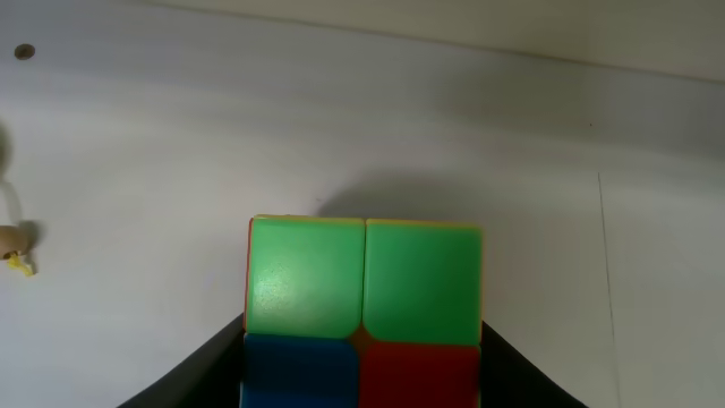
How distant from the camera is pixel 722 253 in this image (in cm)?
17.0

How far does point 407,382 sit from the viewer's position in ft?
0.271

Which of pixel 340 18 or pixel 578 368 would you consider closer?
pixel 578 368

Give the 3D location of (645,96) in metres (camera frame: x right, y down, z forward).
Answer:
(0.149, -0.058, 0.193)

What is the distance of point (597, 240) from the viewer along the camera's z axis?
0.542 ft

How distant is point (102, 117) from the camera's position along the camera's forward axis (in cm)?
16.0

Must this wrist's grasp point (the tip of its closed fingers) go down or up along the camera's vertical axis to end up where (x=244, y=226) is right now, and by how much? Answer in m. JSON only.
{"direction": "up", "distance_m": 0.023}

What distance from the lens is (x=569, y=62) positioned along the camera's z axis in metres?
0.194

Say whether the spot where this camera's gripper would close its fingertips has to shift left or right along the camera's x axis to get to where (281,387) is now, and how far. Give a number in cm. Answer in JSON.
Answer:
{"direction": "left", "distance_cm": 1.8}

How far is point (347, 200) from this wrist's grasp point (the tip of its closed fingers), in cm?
6.9

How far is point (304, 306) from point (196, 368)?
0.082 feet

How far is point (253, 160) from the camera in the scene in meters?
0.160

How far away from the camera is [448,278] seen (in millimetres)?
85

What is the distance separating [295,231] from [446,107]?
0.392 feet

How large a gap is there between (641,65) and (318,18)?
167 mm

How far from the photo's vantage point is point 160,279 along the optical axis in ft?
0.464

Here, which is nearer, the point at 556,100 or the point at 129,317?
the point at 129,317

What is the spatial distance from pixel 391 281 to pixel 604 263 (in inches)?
4.99

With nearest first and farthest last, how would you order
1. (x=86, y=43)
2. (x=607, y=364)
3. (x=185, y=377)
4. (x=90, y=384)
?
(x=185, y=377), (x=90, y=384), (x=607, y=364), (x=86, y=43)

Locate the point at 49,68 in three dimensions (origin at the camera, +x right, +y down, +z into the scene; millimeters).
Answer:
(-139, -62, 164)

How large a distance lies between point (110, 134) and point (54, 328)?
0.079 metres

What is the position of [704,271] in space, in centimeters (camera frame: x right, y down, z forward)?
(15.5, 2.9, 16.6)

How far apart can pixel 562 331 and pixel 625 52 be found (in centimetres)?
14.2

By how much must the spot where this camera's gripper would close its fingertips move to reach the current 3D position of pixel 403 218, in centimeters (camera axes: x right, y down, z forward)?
(1.8, -2.6, 6.0)

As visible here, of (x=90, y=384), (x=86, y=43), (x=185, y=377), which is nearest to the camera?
(x=185, y=377)

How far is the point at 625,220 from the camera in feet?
0.558

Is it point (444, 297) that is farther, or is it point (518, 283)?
point (518, 283)
